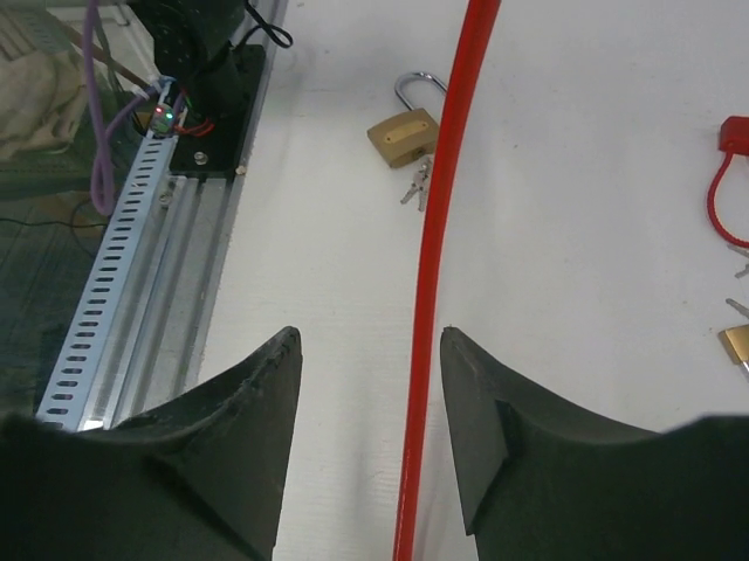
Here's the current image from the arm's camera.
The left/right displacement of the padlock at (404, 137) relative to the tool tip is 2.8 centimetres right.
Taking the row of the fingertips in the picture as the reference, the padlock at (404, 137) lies above it.
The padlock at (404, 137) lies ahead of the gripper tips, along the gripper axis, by 31.6 centimetres.
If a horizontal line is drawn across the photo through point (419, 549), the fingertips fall above it.
